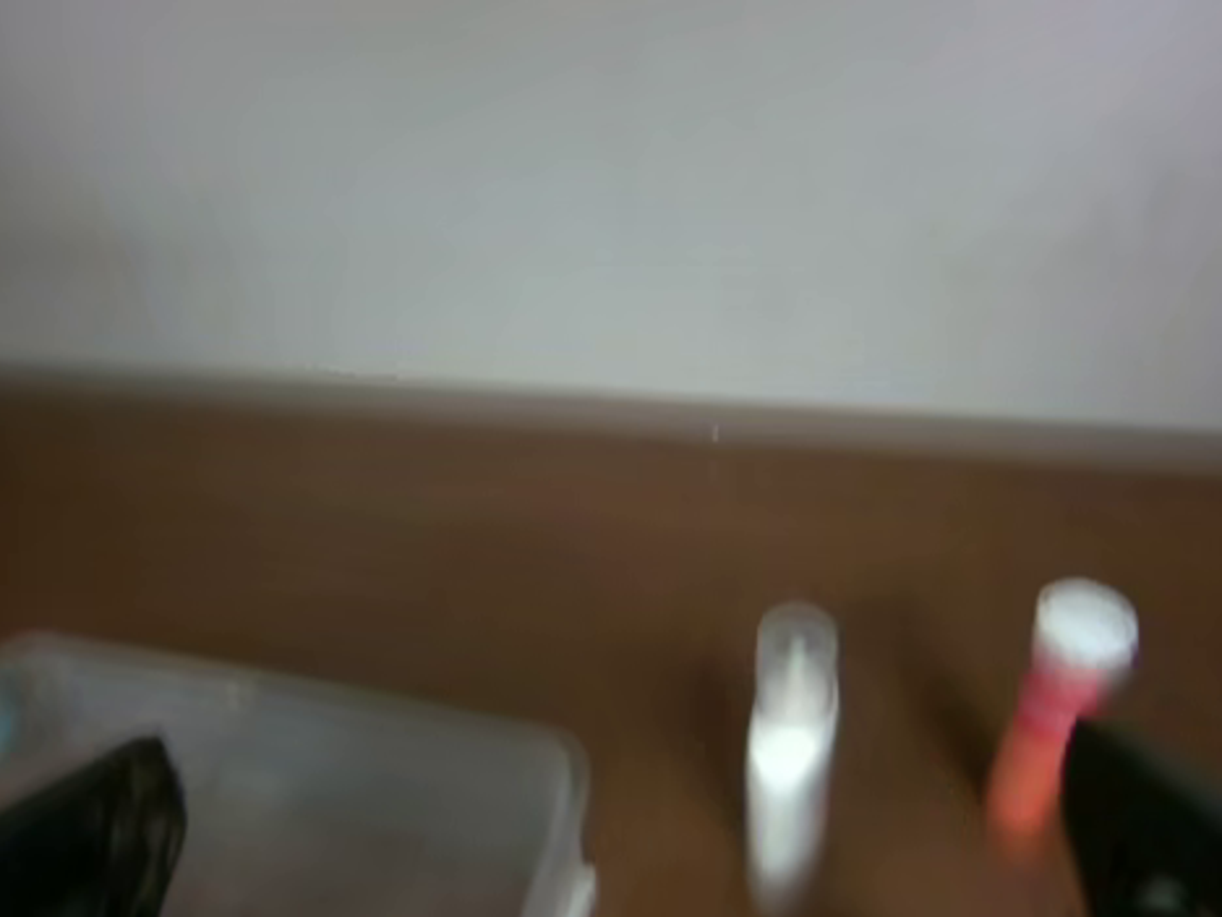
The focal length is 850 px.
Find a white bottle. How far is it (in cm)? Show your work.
Position in the image: (795, 706)
Endpoints: (747, 755), (828, 762)
Size in the image = √((828 − 747)² + (762 − 755)²) = 81 px
Actual size ≈ 3.1 cm
Depth = focal length × actual size ÷ size in the image = 850 × 3.1 ÷ 81 = 32.5 cm
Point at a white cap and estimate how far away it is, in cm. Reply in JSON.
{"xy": [1084, 615], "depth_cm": 32.7}
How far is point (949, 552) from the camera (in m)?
0.55
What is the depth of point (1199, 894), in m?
0.07
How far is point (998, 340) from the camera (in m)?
0.58
